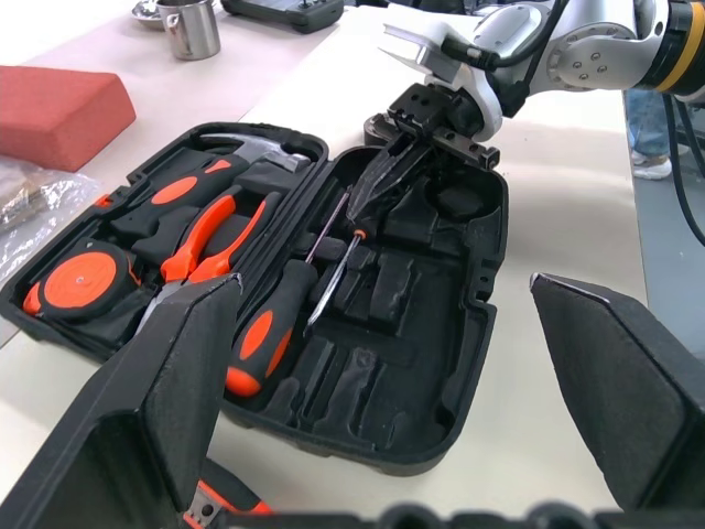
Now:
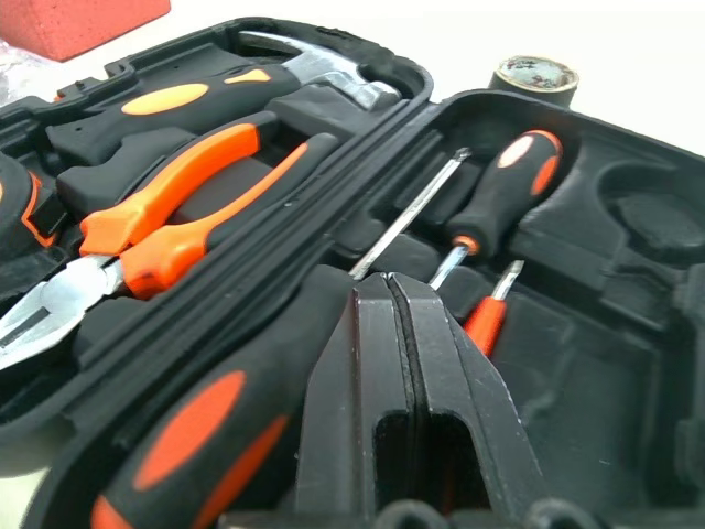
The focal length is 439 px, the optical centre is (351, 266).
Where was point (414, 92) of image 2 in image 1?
[318, 155]
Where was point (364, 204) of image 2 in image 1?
[303, 226]
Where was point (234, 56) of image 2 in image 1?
[200, 152]
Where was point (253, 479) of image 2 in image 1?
[283, 351]
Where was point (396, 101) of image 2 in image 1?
[308, 164]
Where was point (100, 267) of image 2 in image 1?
[180, 285]
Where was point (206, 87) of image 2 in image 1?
[196, 178]
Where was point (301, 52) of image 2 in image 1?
[243, 142]
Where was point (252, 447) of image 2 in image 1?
[280, 337]
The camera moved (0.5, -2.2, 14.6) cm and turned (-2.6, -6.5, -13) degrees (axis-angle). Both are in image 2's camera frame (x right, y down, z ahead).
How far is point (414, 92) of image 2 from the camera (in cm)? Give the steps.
In image 1: (318, 155)
Lens distortion: small
Corrected for the turn = (318, 155) rotated by (2.6, 6.5, 13) degrees = (396, 135)
Disparity in y = 135 - 92 = 43 px
Pixels from centre = 135 - 266 = -131 px
Depth = (focal length * move down - pixels from centre * move ahead) / disparity = (439 * (-2.2) - (-131) * 14.6) / 43 = (-965.8 - (-1912.6)) / 43 = 946.8 / 43 = 22.0 cm
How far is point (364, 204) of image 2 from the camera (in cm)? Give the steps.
In image 1: (303, 226)
Lens distortion: small
Corrected for the turn = (303, 226) rotated by (2.6, 6.5, 13) degrees = (365, 202)
Disparity in y = 202 - 204 = -2 px, too small to triangulate
Depth ~ 16.5 cm
